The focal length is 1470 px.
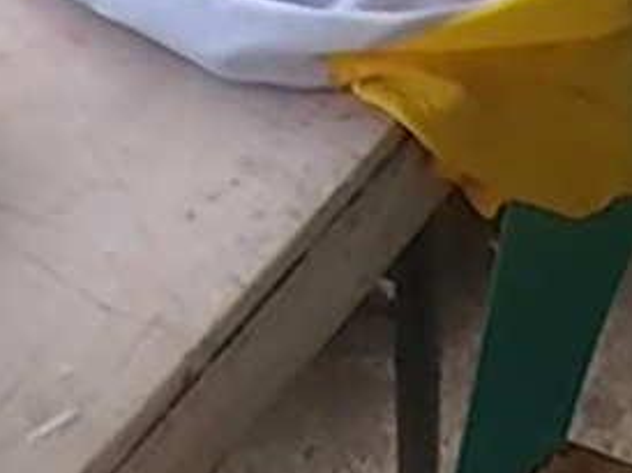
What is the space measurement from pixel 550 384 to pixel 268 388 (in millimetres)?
198

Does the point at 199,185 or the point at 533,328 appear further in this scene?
the point at 533,328

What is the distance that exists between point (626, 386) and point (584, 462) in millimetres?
824

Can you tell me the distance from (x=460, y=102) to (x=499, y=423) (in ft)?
0.559

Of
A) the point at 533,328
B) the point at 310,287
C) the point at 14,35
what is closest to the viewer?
the point at 310,287

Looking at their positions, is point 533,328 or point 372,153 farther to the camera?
point 533,328

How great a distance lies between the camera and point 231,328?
380mm

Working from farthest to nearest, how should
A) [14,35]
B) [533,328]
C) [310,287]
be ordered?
[533,328], [14,35], [310,287]

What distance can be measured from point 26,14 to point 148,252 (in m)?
0.109

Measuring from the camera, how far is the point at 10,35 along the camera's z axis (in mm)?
452

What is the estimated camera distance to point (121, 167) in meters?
0.413

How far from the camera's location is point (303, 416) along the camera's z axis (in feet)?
3.983

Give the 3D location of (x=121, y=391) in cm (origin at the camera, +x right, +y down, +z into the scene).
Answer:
(-4.8, 3.8, 36.1)

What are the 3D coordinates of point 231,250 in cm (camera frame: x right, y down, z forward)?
(-2.2, 0.4, 39.2)

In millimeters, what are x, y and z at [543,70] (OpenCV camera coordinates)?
(68, -50, 437)

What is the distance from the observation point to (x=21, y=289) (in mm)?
383

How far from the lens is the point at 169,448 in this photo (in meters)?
0.367

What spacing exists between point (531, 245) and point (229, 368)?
0.618ft

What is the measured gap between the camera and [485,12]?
1.398ft

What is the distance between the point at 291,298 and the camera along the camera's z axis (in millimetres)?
398

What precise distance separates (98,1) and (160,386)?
13.8 centimetres

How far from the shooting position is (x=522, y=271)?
539mm
